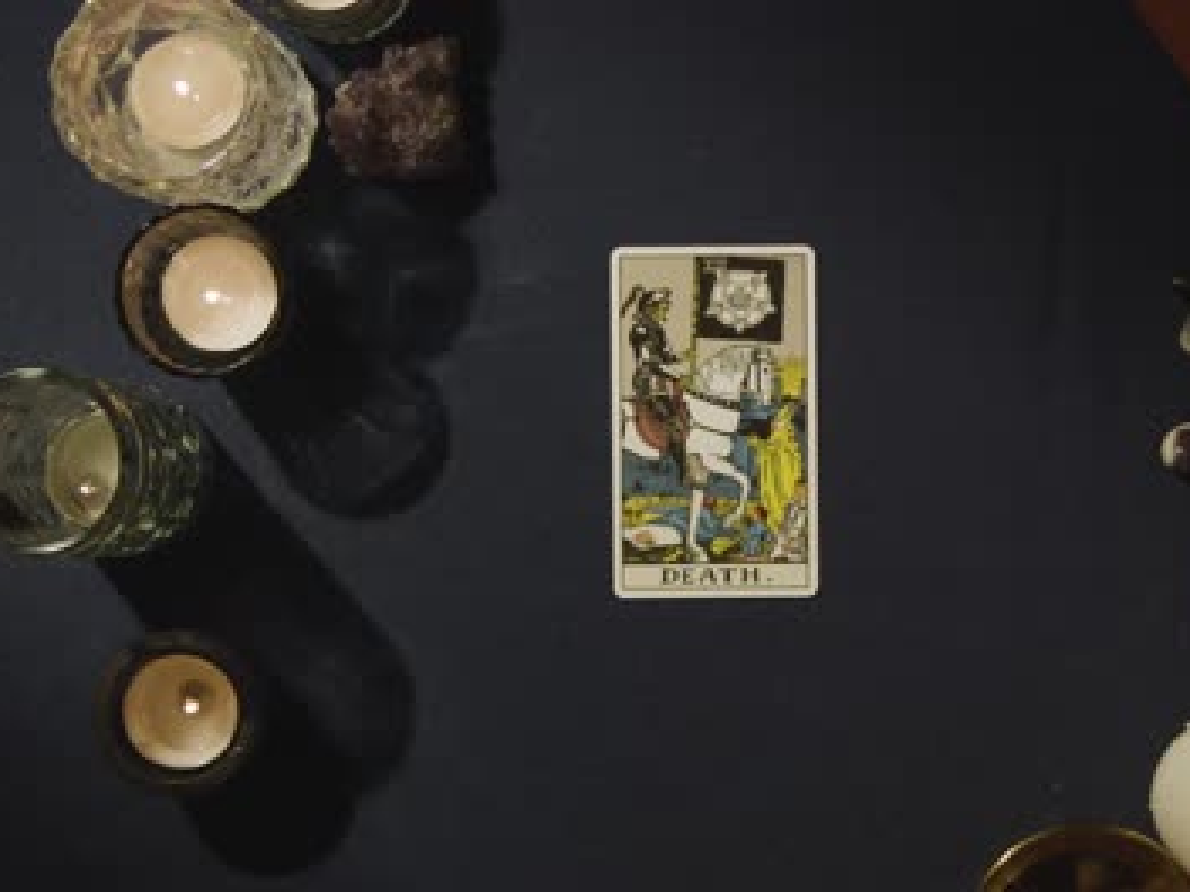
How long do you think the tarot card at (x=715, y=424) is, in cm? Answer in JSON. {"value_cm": 11.8}
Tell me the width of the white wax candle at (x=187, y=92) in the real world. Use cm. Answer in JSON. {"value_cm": 3.8}
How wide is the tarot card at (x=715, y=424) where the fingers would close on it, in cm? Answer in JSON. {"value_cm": 6.9}
